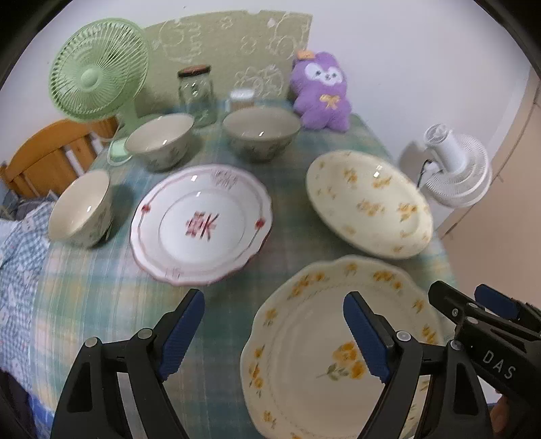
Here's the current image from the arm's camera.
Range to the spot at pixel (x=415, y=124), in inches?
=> 20.8 in
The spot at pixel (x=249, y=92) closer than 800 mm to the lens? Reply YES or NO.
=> YES
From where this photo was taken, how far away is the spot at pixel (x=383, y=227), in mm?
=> 268 mm
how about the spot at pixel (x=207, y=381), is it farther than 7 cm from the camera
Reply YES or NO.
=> YES
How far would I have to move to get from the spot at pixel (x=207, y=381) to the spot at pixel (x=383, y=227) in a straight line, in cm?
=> 29.1 cm
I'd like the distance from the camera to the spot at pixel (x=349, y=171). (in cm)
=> 31.2 cm
